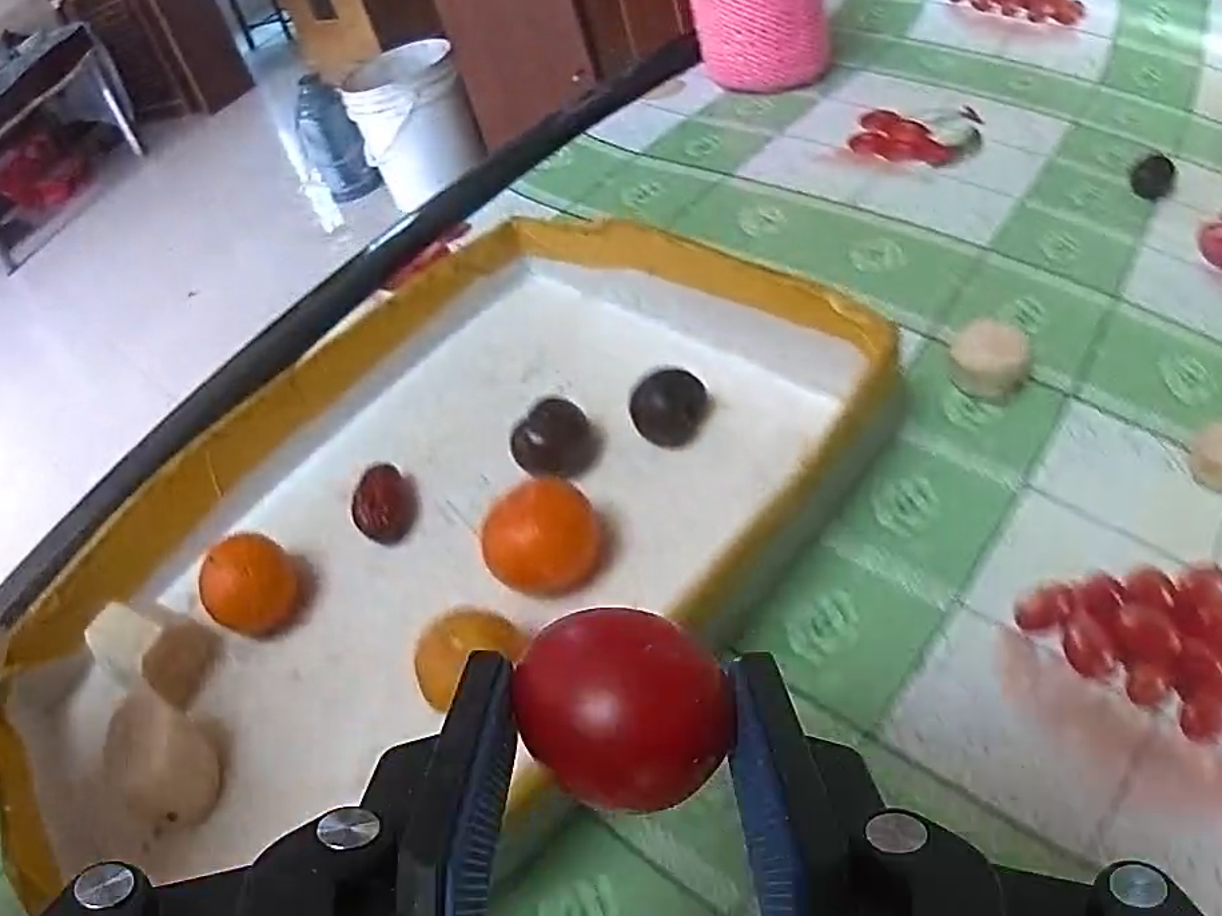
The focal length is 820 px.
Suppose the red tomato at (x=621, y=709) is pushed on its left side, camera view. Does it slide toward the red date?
no
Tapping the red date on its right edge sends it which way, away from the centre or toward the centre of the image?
away from the centre
